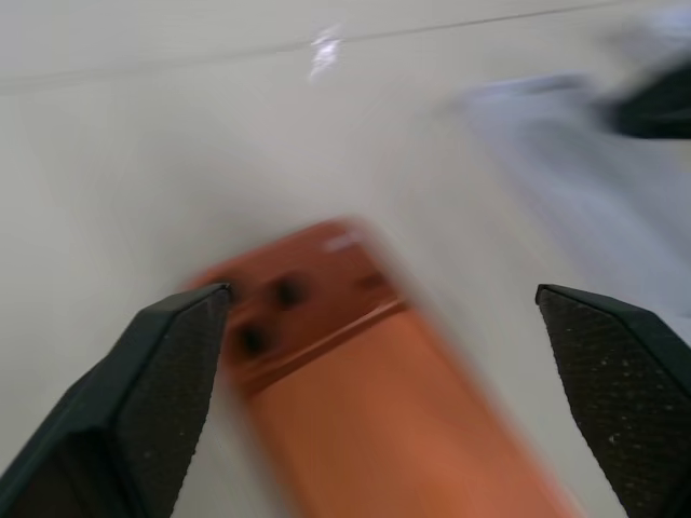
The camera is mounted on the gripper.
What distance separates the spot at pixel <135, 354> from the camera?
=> 6.4 cm
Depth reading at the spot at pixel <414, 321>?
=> 15.2 cm
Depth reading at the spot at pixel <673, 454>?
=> 6.2 cm
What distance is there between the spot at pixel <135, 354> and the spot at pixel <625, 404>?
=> 7.8 cm
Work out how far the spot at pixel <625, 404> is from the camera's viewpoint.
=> 6.9 cm
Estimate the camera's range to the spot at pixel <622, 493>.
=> 7.0 cm
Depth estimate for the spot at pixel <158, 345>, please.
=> 6.6 cm
